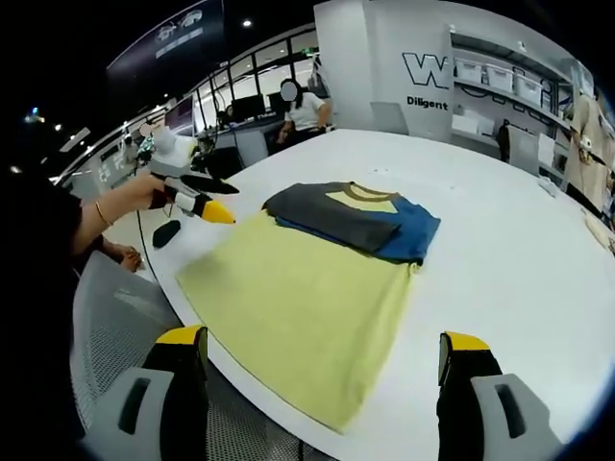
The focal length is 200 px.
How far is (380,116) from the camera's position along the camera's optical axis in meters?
1.667

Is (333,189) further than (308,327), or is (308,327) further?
(333,189)

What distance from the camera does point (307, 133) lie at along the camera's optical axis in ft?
6.218

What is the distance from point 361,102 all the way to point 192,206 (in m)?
2.536

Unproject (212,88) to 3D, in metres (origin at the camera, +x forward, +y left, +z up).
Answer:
(3.786, 2.877, 4.133)

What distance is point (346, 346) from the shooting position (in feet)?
0.678

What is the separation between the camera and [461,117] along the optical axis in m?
1.292

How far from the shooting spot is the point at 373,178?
51.8cm

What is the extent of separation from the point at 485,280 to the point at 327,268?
0.257 m

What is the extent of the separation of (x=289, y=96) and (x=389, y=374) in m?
2.230

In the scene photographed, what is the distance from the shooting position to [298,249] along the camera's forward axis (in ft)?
1.117

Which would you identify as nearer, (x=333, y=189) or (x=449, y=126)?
(x=333, y=189)

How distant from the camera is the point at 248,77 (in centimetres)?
327.3

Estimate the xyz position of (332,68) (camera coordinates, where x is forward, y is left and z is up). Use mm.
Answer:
(1845, -177, 2143)

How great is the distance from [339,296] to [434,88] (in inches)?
106.26

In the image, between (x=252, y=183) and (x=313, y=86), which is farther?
(x=313, y=86)

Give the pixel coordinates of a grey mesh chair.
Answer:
[115, 317]

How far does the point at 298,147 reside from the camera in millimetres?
866
